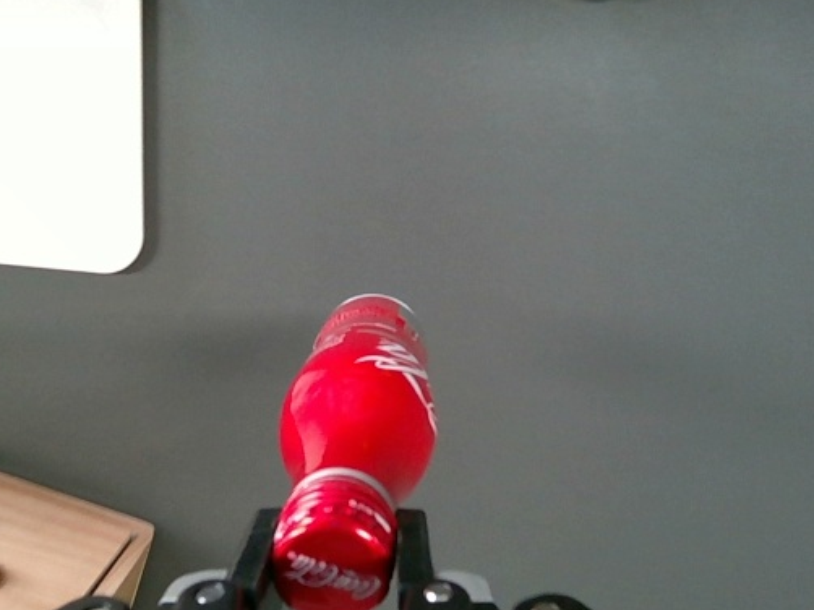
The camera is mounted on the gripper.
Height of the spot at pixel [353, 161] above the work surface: 0.0 centimetres
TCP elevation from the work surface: 37.2 centimetres
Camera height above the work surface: 50.9 centimetres
